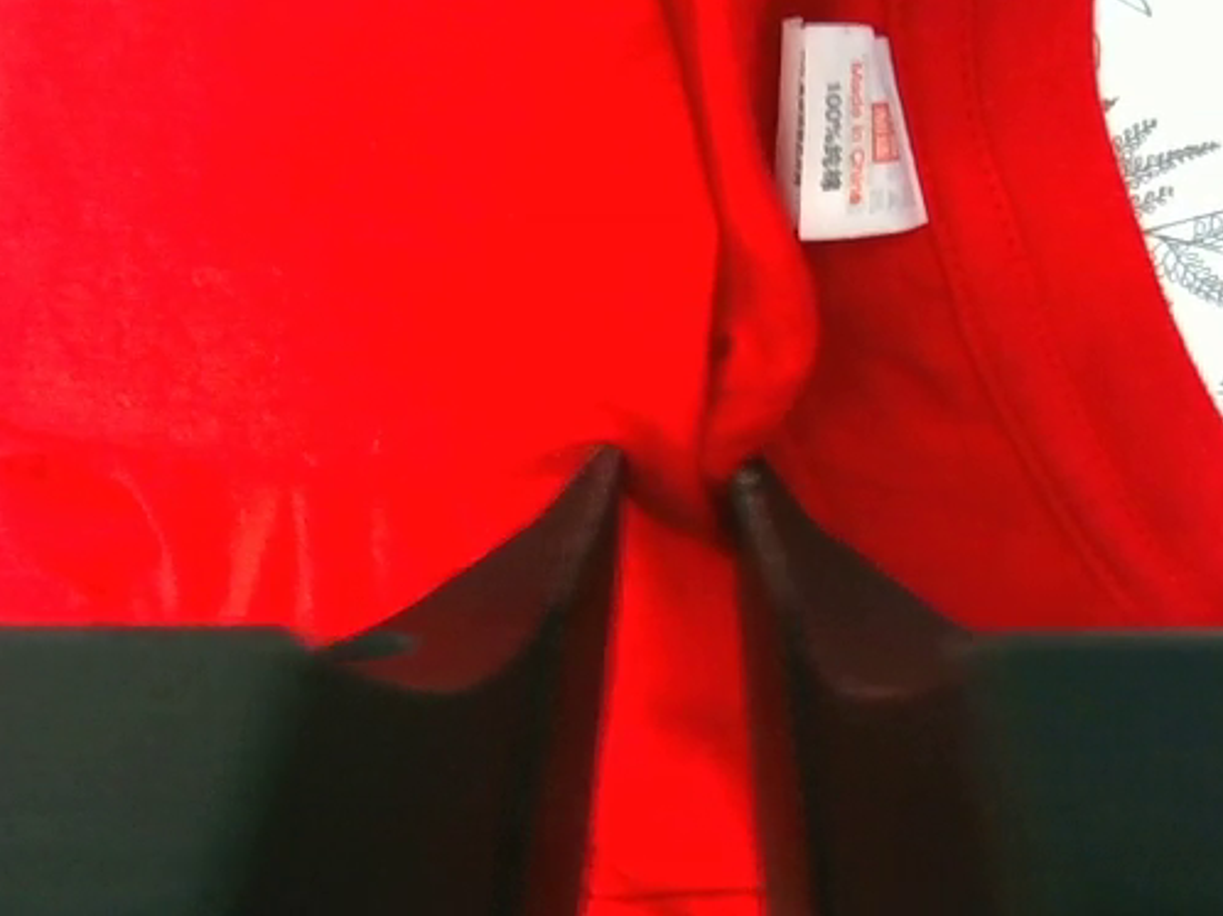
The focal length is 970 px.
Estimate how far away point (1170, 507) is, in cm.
13.5
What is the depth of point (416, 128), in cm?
13.9
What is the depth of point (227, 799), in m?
0.031
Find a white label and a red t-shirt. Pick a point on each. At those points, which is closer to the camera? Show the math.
White label: at (848, 131), depth ≈ 11.9 cm
Red t-shirt: at (266, 111), depth ≈ 14.1 cm
Depths: 11.9 < 14.1
Answer: white label
